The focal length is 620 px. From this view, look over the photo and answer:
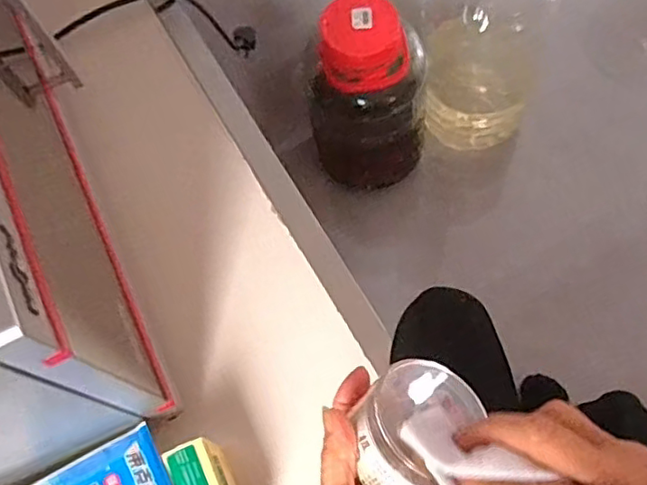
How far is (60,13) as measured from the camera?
810 millimetres

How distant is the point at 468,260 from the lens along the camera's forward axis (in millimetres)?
1316

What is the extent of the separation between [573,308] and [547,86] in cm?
45.8

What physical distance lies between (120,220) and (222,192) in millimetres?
116

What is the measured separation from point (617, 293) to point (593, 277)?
6.0 centimetres

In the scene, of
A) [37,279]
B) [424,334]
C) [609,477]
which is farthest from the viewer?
[424,334]

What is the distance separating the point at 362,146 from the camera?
4.037 ft

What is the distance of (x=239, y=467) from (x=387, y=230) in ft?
2.48

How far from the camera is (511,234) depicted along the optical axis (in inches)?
51.93

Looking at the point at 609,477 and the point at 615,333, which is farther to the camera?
the point at 615,333

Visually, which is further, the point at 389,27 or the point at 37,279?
the point at 389,27

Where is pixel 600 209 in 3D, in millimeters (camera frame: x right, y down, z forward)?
(578, -66, 1271)

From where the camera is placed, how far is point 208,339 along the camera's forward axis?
63.1 centimetres

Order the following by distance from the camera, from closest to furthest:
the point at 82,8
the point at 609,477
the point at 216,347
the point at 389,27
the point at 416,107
the point at 609,477, the point at 216,347, the point at 82,8, the point at 389,27, the point at 416,107

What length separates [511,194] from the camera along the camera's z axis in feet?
4.33

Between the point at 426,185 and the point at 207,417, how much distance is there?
0.84m

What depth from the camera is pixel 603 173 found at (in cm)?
126.8

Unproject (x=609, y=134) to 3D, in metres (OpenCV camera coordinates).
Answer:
(0.588, -0.217, 1.267)

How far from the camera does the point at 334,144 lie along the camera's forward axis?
3.964ft

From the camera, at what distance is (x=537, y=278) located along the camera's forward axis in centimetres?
129.4

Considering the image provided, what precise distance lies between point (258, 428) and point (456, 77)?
3.006ft

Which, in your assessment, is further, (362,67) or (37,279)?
(362,67)

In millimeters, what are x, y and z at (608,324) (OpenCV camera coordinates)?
(596, 173, 1243)
